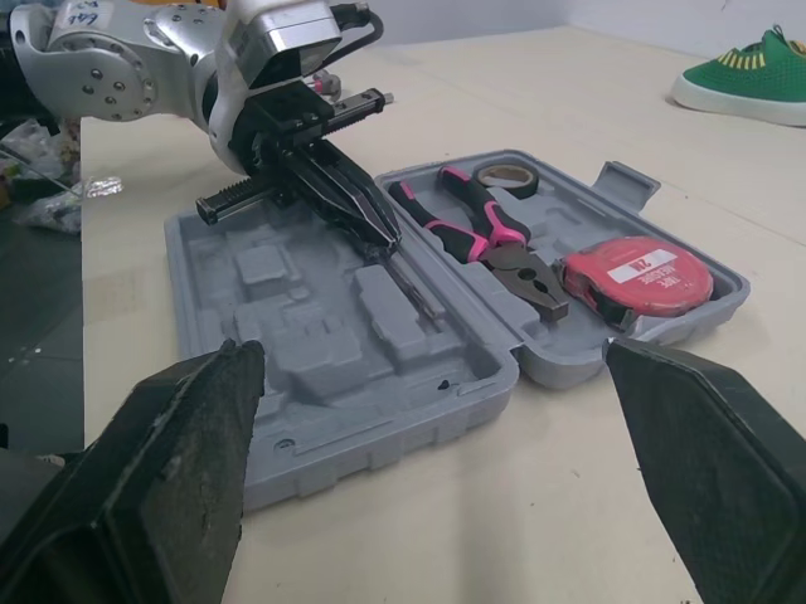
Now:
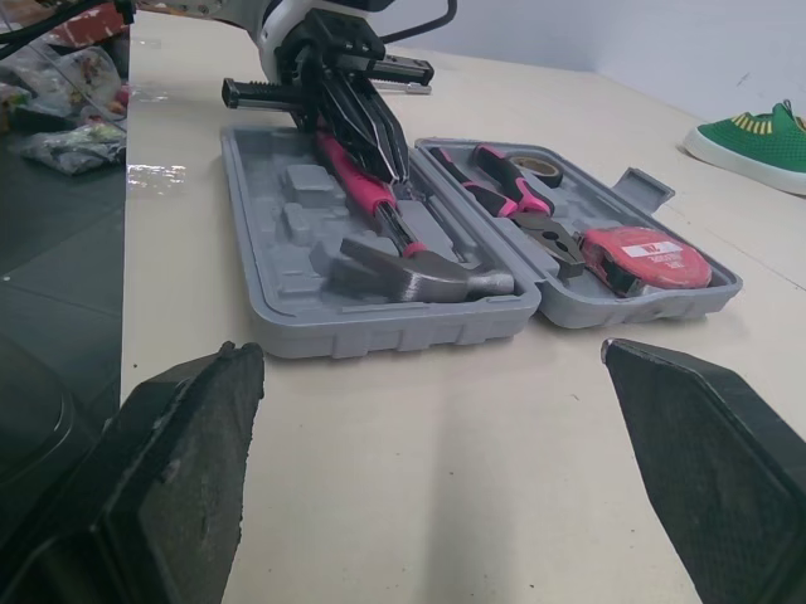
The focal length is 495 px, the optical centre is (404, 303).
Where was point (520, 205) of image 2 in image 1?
[492, 240]
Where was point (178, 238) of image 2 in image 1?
[132, 370]
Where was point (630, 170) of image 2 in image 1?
[608, 164]
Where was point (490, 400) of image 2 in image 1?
[479, 507]
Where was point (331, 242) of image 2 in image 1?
[288, 343]
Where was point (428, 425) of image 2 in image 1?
[412, 560]
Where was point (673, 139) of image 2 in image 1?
[659, 88]
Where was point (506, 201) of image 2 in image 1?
[476, 240]
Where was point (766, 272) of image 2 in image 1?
[779, 243]
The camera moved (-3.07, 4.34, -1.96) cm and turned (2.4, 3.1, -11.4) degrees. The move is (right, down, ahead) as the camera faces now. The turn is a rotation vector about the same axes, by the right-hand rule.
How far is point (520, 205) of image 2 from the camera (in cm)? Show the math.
Same point in image 1: (492, 240)
Lens distortion: small
Without the rotation = (492, 240) rotated by (-2.4, -3.1, 11.4) degrees = (473, 277)
Disparity in y = 277 - 205 = 72 px
Pixels from centre = 277 - 303 = -26 px
Depth = (focal length * move down - pixels from centre * move ahead) / disparity = (495 * 4.34 - (-26) * (-1.96)) / 72 = (2148.3 - 50.96) / 72 = 2097.34 / 72 = 29.1 cm
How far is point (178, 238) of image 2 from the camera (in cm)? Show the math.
Same point in image 1: (132, 370)
Lens distortion: small
Without the rotation = (132, 370) rotated by (-2.4, -3.1, 11.4) degrees = (84, 334)
Disparity in y = 334 - 238 = 96 px
Pixels from centre = 334 - 303 = 31 px
Depth = (focal length * move down - pixels from centre * move ahead) / disparity = (495 * 4.34 - 31 * (-1.96)) / 96 = (2148.3 - (-60.76)) / 96 = 2209.06 / 96 = 23.0 cm
